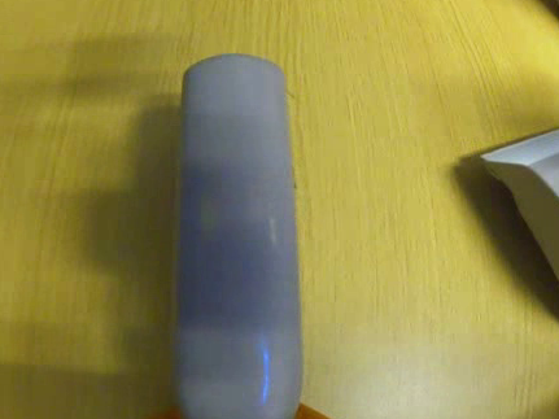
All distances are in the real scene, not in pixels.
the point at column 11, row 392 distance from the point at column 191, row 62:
20.9 centimeters.
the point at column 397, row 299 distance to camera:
17.7 centimeters.
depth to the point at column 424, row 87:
22.0 centimeters.
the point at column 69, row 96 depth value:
19.4 centimeters.
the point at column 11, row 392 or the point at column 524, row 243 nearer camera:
The point at column 11, row 392.
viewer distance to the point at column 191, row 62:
20.9 centimeters.
